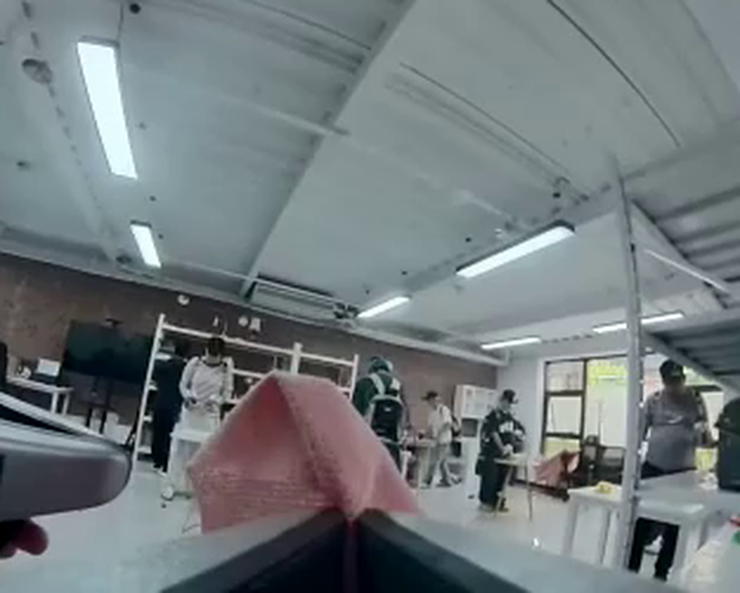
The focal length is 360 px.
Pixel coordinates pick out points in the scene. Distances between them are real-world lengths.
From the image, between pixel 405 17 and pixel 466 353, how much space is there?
4.776 m

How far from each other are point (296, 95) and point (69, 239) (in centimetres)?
412.9

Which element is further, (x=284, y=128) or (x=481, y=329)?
(x=481, y=329)

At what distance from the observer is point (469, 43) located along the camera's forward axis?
5.213ft

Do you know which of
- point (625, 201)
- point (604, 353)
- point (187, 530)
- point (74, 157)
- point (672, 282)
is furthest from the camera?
point (604, 353)

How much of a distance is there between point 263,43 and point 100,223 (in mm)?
3208

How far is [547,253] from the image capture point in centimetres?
343.3

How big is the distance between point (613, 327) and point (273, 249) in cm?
445.0

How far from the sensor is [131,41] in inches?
62.59

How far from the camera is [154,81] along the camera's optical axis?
1900mm

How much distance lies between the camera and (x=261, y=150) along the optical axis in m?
2.524

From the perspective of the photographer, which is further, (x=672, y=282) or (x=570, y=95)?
(x=672, y=282)

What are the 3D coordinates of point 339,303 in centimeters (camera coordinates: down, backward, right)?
(10.3, -527.2, -45.4)

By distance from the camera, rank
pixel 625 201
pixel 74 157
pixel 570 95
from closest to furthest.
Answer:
pixel 625 201, pixel 570 95, pixel 74 157

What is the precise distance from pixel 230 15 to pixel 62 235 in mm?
4173

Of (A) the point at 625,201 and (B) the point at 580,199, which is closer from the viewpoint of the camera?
(A) the point at 625,201

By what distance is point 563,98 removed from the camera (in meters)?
1.770

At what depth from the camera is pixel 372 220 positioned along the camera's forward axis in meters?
3.352

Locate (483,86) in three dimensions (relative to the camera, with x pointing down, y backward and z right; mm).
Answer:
(-1176, -1823, 630)

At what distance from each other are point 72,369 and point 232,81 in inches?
170.71

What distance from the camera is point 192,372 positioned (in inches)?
127.68

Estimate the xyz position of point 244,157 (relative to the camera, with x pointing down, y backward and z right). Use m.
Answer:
(-1.092, -2.606, -0.955)

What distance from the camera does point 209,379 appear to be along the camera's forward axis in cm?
323.4
